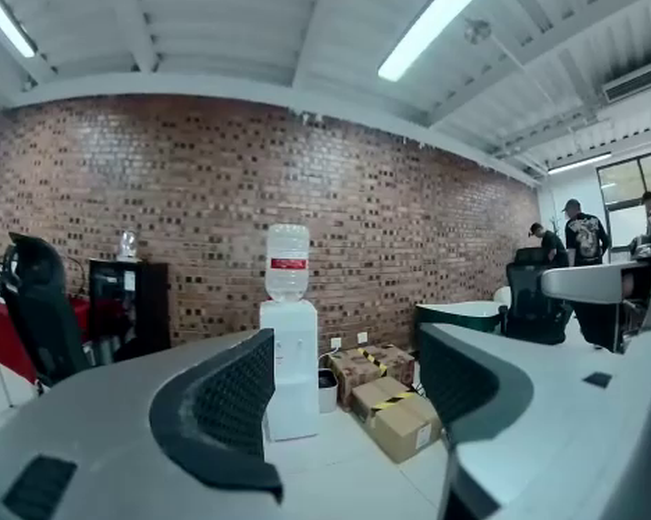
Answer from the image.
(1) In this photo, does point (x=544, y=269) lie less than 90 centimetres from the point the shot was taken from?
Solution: no
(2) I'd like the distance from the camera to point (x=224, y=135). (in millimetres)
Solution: It's roughly 1457 millimetres from the lens.
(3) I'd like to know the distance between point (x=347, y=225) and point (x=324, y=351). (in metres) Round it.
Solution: Roughly 1.09 metres.
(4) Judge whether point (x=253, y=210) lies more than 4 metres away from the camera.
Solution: no
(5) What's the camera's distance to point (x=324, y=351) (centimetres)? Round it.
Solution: Looks like 177 centimetres.
